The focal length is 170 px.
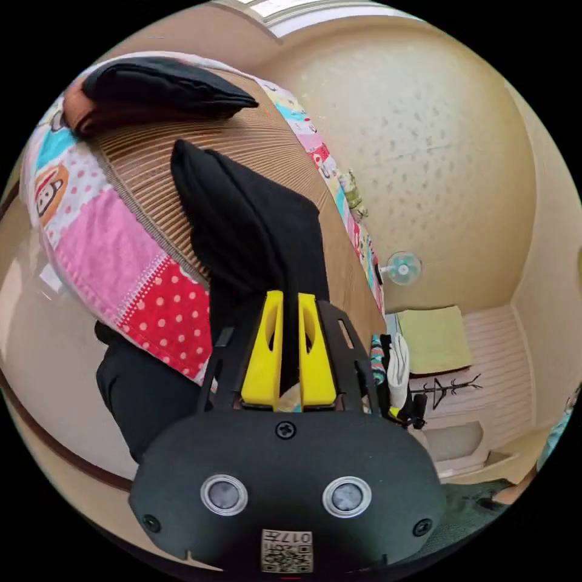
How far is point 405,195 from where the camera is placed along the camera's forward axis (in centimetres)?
148.4

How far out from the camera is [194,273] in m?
0.248

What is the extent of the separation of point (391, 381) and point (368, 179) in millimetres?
1925

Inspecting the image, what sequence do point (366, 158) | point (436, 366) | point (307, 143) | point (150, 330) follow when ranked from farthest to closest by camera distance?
point (436, 366)
point (366, 158)
point (307, 143)
point (150, 330)

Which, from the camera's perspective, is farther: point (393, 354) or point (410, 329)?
point (410, 329)

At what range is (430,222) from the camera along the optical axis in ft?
5.195

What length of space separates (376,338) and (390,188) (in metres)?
1.625

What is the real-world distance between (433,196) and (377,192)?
684 mm

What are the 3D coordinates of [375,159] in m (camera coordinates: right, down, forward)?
(0.867, -1.444, 1.314)

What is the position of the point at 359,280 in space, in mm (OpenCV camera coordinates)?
(464, -118, 1141)

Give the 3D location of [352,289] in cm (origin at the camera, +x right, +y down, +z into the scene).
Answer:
(35.2, -4.6, 97.3)

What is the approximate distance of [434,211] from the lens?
1.458 meters

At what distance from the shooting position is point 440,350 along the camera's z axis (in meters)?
2.062

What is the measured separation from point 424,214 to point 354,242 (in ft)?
3.927

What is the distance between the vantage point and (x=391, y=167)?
4.337ft

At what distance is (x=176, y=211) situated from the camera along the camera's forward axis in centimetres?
22.8

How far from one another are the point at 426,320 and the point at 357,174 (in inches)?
101.06

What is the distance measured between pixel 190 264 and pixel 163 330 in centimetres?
11.3

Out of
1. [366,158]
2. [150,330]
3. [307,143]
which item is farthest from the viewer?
[366,158]

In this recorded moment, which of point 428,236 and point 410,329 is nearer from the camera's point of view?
point 428,236

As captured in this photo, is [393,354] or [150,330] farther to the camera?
[393,354]

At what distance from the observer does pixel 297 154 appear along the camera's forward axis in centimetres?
72.1

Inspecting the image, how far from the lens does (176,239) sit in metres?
0.227
